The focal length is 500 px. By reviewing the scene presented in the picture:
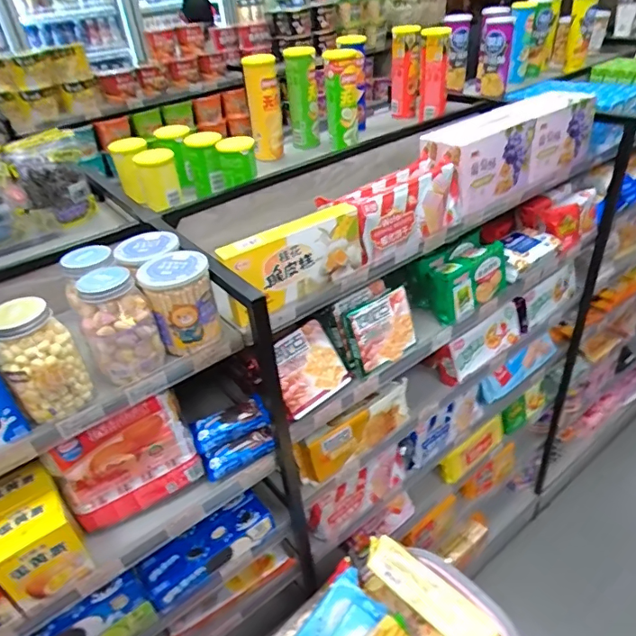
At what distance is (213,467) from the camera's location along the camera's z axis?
72.5cm

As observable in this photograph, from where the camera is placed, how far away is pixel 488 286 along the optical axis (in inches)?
37.86

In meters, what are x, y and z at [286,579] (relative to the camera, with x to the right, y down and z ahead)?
(-0.058, 0.484, 0.927)

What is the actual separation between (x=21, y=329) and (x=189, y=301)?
7.21 inches

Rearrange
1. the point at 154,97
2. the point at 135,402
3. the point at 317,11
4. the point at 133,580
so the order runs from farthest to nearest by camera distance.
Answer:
1. the point at 317,11
2. the point at 154,97
3. the point at 133,580
4. the point at 135,402

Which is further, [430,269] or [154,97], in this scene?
[154,97]

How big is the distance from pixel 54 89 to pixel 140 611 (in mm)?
1808

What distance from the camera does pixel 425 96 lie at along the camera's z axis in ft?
4.09

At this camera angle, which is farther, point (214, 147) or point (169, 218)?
point (214, 147)

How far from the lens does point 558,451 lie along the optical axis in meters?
1.73

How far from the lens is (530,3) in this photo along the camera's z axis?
1497 millimetres

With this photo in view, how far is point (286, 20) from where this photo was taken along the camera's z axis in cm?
226.8

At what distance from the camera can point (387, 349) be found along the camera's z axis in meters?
0.85

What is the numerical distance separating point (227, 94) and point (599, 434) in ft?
6.76

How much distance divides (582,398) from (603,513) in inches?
25.28

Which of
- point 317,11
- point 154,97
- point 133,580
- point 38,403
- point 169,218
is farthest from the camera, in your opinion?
point 317,11

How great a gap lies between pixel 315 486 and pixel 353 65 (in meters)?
0.86

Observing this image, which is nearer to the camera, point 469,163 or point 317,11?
point 469,163

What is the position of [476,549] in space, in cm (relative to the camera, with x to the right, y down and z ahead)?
(46.1, 67.4, 146.2)

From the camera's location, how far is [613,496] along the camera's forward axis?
197.0cm

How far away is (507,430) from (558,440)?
50.9cm

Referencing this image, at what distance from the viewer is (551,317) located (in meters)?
1.22

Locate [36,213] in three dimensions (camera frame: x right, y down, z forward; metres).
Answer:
(-0.508, -0.190, 0.905)
